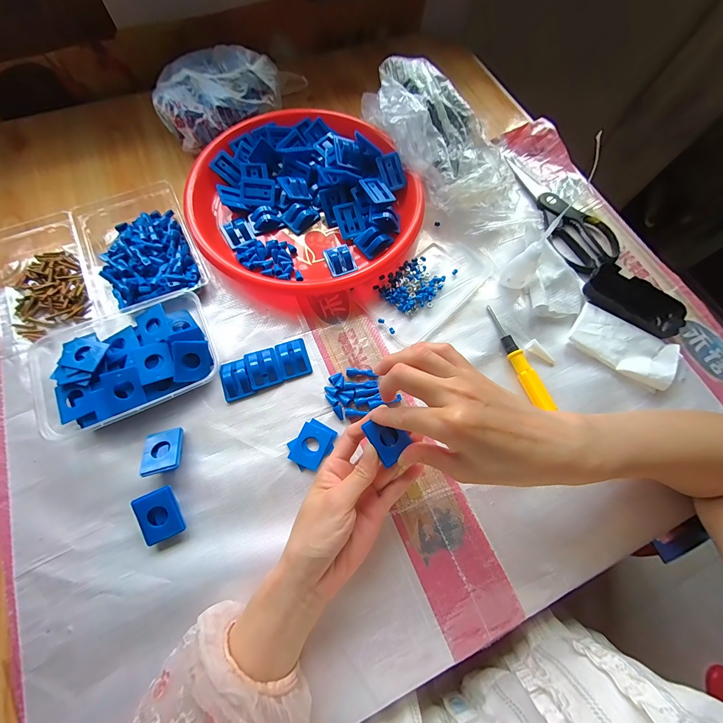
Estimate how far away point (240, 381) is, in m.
0.334
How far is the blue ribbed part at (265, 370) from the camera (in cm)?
34.6
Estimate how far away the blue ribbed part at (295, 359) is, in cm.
35.2
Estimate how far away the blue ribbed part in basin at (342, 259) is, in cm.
39.1
